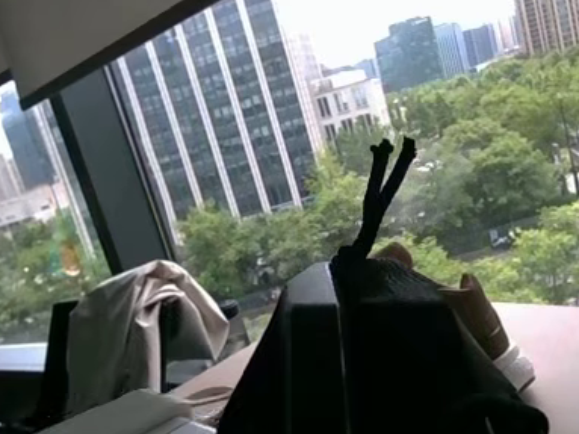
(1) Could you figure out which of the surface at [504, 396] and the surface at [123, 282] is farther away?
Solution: The surface at [123, 282] lies farther out.
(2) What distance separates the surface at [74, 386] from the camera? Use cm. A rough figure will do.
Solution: I'd estimate 101 cm.
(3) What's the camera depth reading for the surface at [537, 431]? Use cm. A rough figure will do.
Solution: Roughly 6 cm.
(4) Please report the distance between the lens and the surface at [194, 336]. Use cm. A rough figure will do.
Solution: The camera is 105 cm from the surface at [194, 336].
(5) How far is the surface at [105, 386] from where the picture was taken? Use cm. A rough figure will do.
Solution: 96 cm from the camera.
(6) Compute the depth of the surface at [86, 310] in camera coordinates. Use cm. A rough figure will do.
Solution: 101 cm or so.
